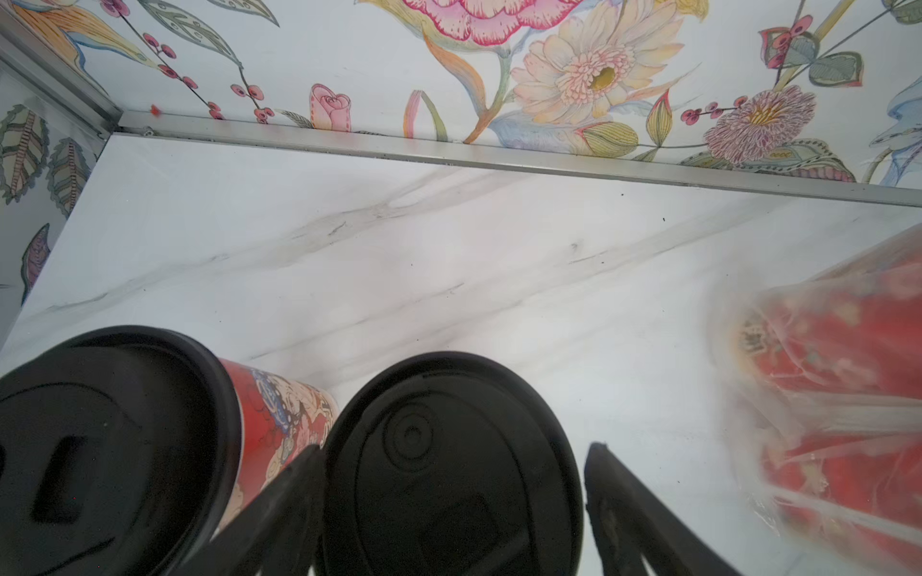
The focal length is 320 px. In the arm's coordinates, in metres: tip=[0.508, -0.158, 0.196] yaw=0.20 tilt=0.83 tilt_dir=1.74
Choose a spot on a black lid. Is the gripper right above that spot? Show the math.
Black lid: at (420, 476)
Going straight down, the gripper lands at: (449, 429)
Error right in the image ≈ -0.010 m
Error up in the image ≈ -0.002 m
Image right, in the arm's axes = (cos(yaw), sin(yaw)) = (cos(0.20), sin(0.20)) = (0.980, 0.199)
Image up, in the arm's axes = (-sin(yaw), cos(yaw)) = (-0.199, 0.980)
Move = error right · image right + error up · image up = -0.010 · (0.980, 0.199) + (-0.002) · (-0.199, 0.980) = (-0.009, -0.004) m
Target = tip + move = (0.508, -0.158) + (-0.009, -0.004) = (0.499, -0.162) m
Length of the move = √((-0.009)² + (-0.004)²) = 0.010 m
Lined up (within 0.02 m)? 0.010 < 0.02, so yes
